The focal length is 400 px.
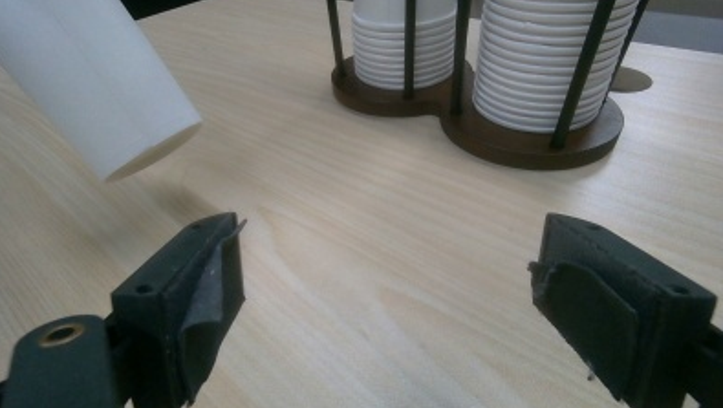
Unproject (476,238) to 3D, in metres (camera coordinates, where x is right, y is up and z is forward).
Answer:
(0.054, -0.016, 0.187)

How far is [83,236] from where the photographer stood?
0.21 metres

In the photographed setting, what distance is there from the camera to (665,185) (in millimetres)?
206

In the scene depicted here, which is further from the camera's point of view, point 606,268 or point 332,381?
point 332,381

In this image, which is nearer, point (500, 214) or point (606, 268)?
point (606, 268)

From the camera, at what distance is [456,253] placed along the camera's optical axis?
18.1cm

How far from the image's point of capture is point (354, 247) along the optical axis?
18.8cm

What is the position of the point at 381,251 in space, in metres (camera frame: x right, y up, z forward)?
(0.009, -0.022, 0.185)

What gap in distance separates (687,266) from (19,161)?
38.8 centimetres

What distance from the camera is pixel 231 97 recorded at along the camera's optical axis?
319mm

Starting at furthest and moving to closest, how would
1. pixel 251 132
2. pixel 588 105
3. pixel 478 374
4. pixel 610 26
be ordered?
pixel 251 132 → pixel 588 105 → pixel 610 26 → pixel 478 374

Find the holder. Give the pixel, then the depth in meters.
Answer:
[515, 139], 0.225 meters

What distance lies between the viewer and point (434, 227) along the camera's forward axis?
0.637 ft

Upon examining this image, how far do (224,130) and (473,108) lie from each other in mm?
170

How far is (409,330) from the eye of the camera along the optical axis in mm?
154

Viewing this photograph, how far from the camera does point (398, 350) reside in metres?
0.15

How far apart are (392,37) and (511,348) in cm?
19.8

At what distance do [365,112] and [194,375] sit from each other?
0.771 ft
